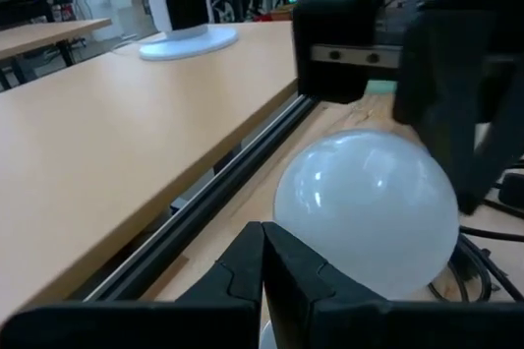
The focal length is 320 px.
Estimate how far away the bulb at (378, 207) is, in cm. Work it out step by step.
True span ≈ 5.6 cm
Edge pixels: (303, 150), (447, 260)
Span in pixels = √((447 - 303)² + (260 - 150)²) = 181 px
Distance = focal length · true span / span in pixels = 320 · 5.6 / 181 = 9.9 cm
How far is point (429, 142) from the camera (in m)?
0.137
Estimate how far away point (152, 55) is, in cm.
84.7
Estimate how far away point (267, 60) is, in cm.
70.2
